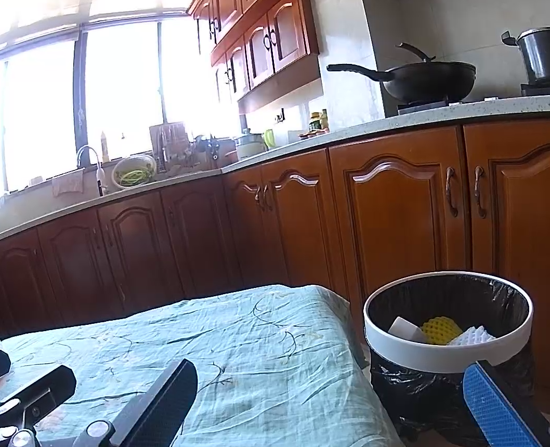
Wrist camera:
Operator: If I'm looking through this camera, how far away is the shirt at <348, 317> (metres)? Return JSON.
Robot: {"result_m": null}
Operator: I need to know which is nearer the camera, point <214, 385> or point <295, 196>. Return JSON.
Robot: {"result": "point <214, 385>"}
